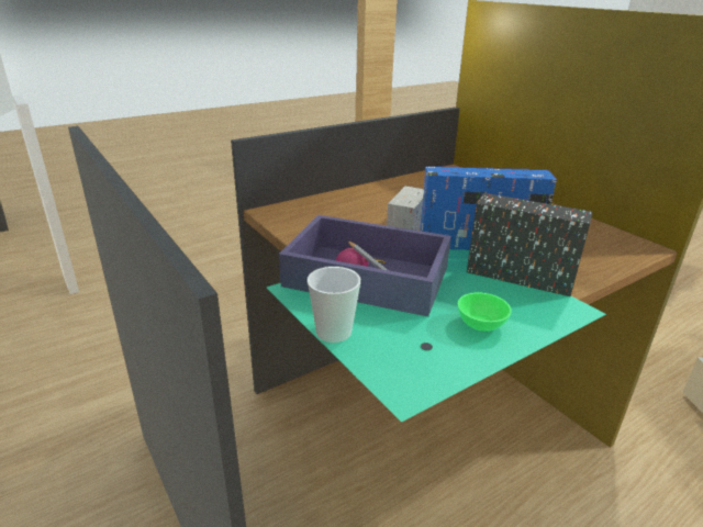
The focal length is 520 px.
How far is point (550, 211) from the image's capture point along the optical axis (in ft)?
3.280

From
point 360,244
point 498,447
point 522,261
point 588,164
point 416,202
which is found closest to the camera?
point 522,261

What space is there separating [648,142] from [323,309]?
0.888 meters

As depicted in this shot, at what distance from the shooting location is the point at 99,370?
1.763m

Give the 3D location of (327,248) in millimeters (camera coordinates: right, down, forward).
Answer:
(-54, -34, 1184)

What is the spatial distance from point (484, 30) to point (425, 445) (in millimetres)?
1212

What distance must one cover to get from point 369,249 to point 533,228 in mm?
347

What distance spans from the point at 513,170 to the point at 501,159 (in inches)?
17.58

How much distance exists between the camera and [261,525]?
1.281 meters

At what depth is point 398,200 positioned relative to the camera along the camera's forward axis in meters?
1.249

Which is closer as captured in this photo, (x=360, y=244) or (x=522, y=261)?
(x=522, y=261)

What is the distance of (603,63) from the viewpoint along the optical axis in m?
1.243

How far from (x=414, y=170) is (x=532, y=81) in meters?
0.428

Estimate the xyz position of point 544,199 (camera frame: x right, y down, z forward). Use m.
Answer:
(0.419, -0.140, 1.131)

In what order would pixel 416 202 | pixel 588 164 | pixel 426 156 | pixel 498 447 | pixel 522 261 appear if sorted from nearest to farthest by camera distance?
pixel 522 261 < pixel 416 202 < pixel 588 164 < pixel 498 447 < pixel 426 156

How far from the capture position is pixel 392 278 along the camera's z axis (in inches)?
37.27

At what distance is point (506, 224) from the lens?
1021 millimetres

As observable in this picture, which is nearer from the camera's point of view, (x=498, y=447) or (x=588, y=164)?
(x=588, y=164)

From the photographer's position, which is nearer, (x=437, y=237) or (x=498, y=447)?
(x=437, y=237)

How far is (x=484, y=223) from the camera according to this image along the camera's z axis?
40.94 inches

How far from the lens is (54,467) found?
1.418 m

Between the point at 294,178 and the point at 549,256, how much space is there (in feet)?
2.332

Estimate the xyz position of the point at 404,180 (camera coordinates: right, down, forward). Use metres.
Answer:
(0.164, -0.255, 1.599)
